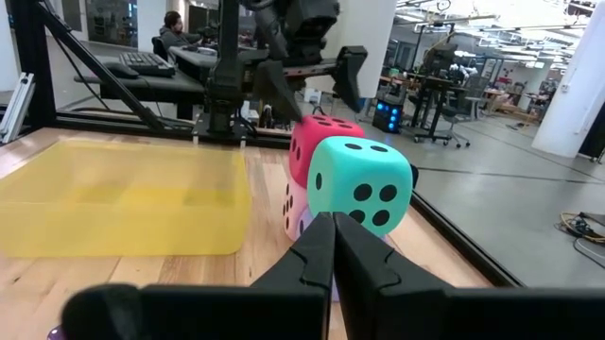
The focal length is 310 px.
What is the direct line distance between the pink die near (295, 216) and the surface at (388, 126)?
Options: 13.9 m | 4.7 m | 23.9 m | 8.1 m
4.7 m
Judging from the image, how far is the surface at (528, 221) from the surface at (524, 93)?
Options: 3.3 m | 5.7 m | 1.9 m
3.3 m
I'd like the distance from the camera to the surface at (266, 76).
Options: 0.5 m | 0.4 m | 0.2 m
0.4 m
The surface at (466, 190) farther than the pink die near (295, 216) by?
Options: 2.7 m | 12.7 m | 5.8 m | 1.2 m
2.7 m
